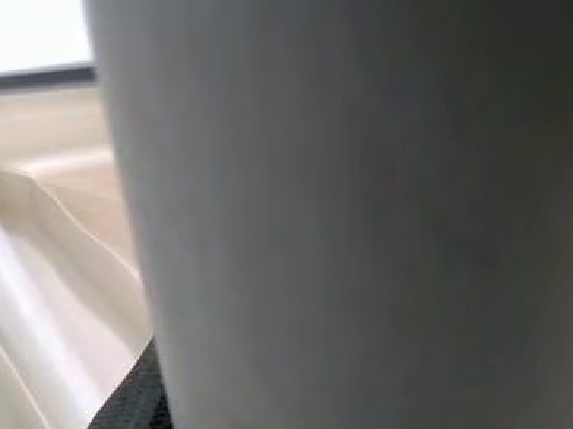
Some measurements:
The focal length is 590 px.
Is the camera more than 100 millimetres away from the spot at pixel [429, 374]? Return a boolean.
Answer:
False
Can you tell how far the spot at pixel [142, 155] is from the camera (mm)? Roughly is fine. Digits only.
Answer:
59
Q: distance between the spot at pixel [189, 298] and the spot at pixel [155, 38] (mm)? Roughly is fine. Digits only.
Answer:
26
Report the depth value at the spot at pixel [221, 304]. Report lengths in mm. Roughly is fine. Digits only.
Answer:
59
If I'm looking through this camera, how far away is the spot at pixel [562, 291] (mm)? Roughly is fine. Digits only.
Answer:
52
Check whether the distance from the camera to the spot at pixel [189, 298] is below 100 millimetres. Return a boolean.
Answer:
True
